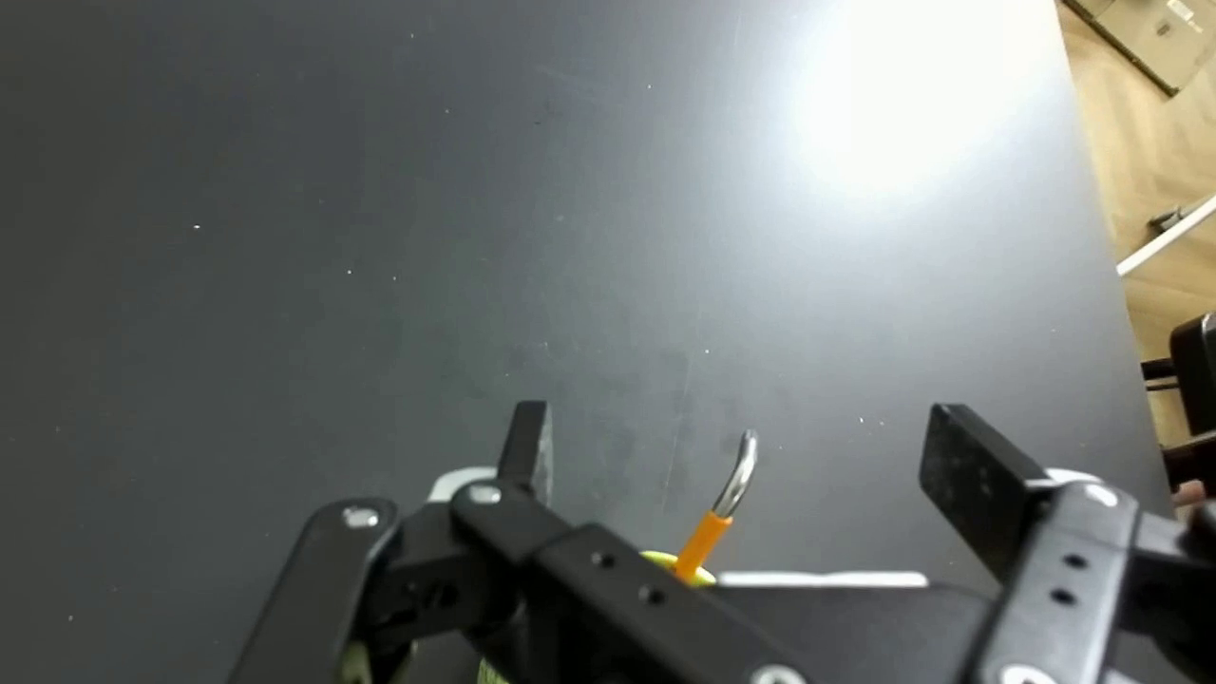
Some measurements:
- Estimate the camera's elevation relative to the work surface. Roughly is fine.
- 13 in
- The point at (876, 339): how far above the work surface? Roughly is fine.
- 0 in
